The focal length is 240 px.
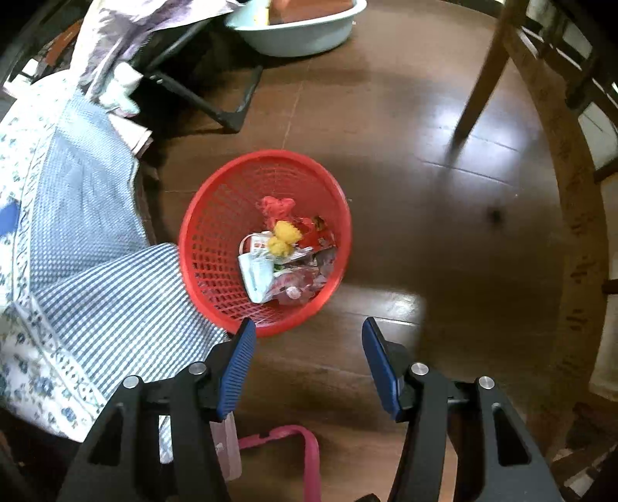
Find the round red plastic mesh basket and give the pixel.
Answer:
[216, 216]

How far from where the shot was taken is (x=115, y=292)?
179 millimetres

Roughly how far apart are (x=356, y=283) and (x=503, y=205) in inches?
13.34

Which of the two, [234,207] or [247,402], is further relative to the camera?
[247,402]

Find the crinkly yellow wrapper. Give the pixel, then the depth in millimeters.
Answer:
(285, 238), 319 millimeters

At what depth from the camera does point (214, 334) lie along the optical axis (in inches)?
11.38

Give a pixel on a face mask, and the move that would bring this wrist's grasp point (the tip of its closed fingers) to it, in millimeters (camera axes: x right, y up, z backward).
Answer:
(255, 275), offset (-78, 19, -199)

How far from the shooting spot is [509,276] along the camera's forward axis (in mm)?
328

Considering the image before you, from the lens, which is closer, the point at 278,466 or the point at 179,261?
the point at 179,261

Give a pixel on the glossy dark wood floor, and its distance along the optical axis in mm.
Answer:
[405,162], 396 mm

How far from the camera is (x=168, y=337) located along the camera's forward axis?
0.720ft

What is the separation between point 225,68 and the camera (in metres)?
0.545

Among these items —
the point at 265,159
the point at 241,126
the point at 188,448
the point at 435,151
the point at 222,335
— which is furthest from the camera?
the point at 241,126

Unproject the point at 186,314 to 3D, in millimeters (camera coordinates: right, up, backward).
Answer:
(-149, -61, -254)

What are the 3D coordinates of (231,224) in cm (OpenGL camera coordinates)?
(-11.7, 5.7, -33.6)

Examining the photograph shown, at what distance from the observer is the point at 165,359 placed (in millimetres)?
206

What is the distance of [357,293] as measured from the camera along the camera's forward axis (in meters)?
0.389

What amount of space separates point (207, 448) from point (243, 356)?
54 mm

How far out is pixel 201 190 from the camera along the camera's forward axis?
268 mm

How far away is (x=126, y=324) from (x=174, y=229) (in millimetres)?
374

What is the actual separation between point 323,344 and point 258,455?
302 mm
